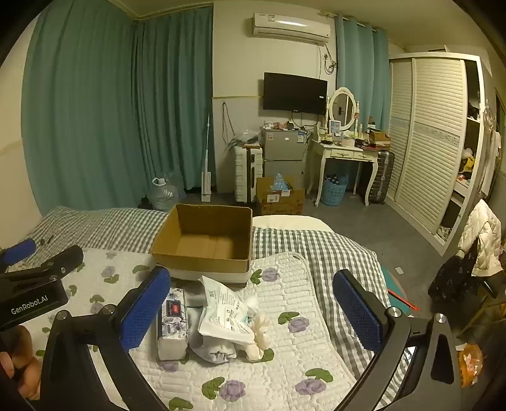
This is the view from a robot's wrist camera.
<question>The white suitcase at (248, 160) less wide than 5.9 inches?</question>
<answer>No</answer>
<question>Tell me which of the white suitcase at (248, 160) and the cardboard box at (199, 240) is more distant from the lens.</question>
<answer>The white suitcase</answer>
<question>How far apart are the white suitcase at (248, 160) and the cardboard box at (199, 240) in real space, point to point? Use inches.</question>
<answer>Approximately 53.1 inches</answer>
